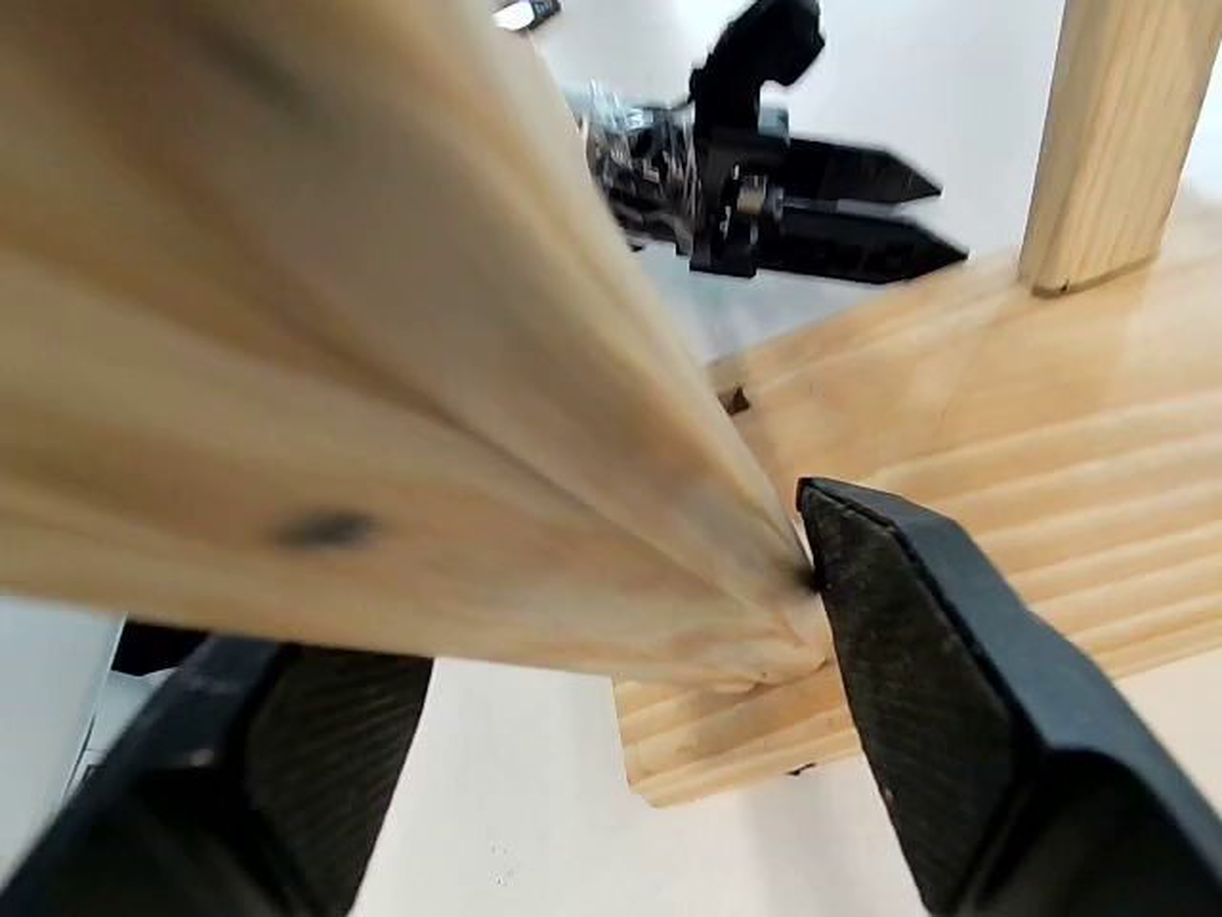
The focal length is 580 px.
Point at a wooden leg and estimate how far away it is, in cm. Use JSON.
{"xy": [1135, 62], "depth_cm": 13.7}
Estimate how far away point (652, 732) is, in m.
0.152
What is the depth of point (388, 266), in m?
0.042
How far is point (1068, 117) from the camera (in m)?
0.152
